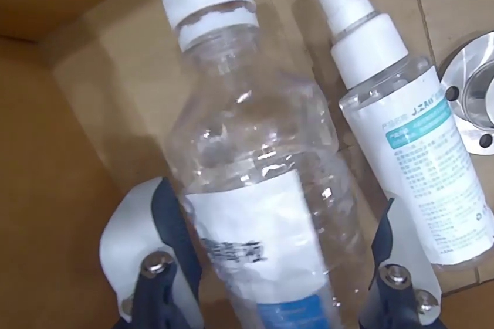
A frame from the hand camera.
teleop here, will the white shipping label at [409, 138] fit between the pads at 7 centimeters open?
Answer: yep
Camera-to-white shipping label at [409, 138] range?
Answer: approximately 11 centimeters
